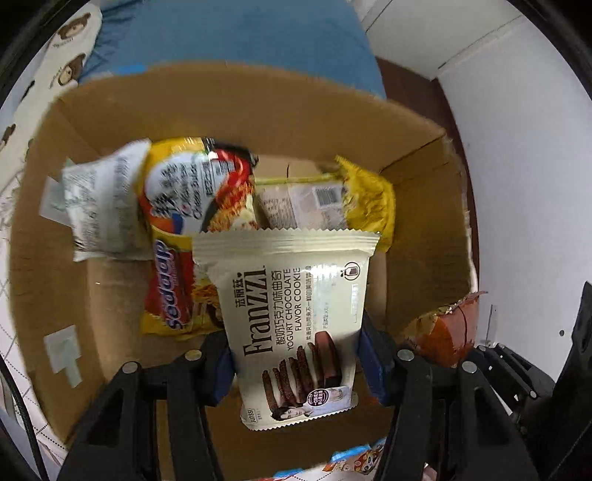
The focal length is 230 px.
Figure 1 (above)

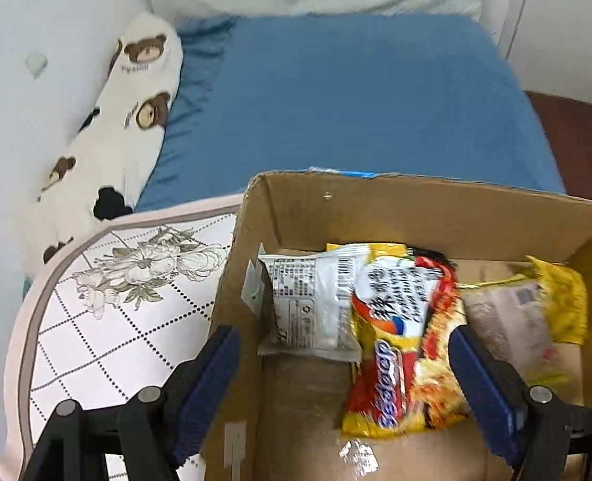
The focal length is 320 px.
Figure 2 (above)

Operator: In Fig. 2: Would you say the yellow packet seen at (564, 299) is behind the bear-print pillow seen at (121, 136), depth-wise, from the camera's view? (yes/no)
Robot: no
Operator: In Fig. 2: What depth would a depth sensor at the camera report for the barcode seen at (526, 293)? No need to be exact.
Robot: The depth is 229 mm.
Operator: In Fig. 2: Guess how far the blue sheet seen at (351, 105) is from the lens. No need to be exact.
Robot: 860 mm, roughly.
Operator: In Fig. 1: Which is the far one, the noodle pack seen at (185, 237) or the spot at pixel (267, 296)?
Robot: That's the noodle pack seen at (185, 237).
